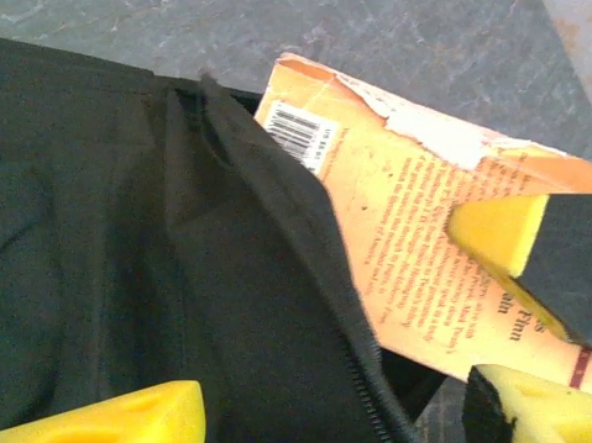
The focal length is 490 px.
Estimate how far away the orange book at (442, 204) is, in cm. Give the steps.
Real size ≈ 10.1 cm
Edges: (390, 348), (471, 124)
Size in pixels = √((471 − 390)² + (348 − 124)²) = 238 px
Distance from the camera = focal length × real size ÷ size in pixels = 490 × 10.1 ÷ 238 = 20.8 cm
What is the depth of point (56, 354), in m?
0.245
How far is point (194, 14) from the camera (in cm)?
42.8
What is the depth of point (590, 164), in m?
0.198
